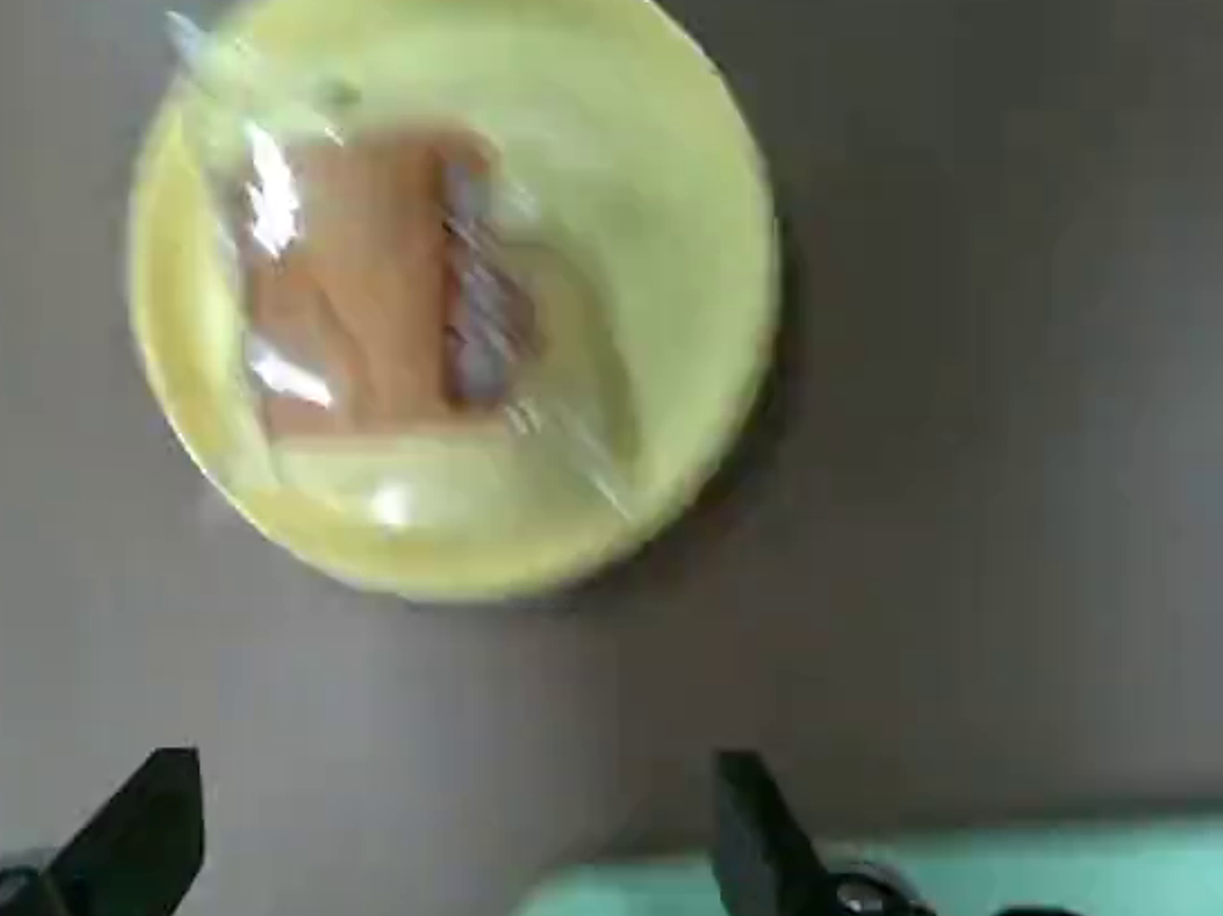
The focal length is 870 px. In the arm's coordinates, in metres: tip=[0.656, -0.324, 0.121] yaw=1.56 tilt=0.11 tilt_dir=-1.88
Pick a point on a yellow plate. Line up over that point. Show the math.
Yellow plate: pixel (685, 225)
Going straight down, the gripper lands at: (528, 604)
Gap right in the picture ≈ 0.048 m
Gap up in the picture ≈ 0.116 m
Picture right, in the arm's axes = (cos(yaw), sin(yaw)) = (cos(1.56), sin(1.56)) = (0.011, 1.000)
Picture up, in the arm's axes = (-sin(yaw), cos(yaw)) = (-1.000, 0.011)
Move = gap right · picture right + gap up · picture up = 0.048 · (0.011, 1.000) + 0.116 · (-1.000, 0.011) = (-0.115, 0.049) m
Target = tip + move = (0.656, -0.324) + (-0.115, 0.049) = (0.541, -0.275) m
Length of the move = √((-0.115)² + 0.049²) = 0.125 m
Lined up already (within 0.02 m)? 0.125 ≥ 0.02, so no
